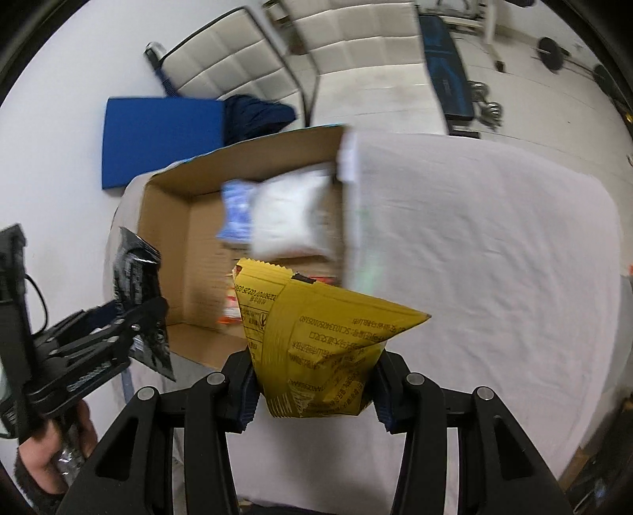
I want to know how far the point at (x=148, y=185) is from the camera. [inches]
Close to 12.6 in.
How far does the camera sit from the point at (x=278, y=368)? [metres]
0.080 m or so.
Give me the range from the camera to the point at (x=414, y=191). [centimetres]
28.0 cm from the camera.
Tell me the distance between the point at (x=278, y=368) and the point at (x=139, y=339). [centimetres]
Around 16.5 cm, point to point.
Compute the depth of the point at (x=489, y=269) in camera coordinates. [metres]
That's 0.243 m.
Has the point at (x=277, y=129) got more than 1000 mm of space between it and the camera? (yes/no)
No.
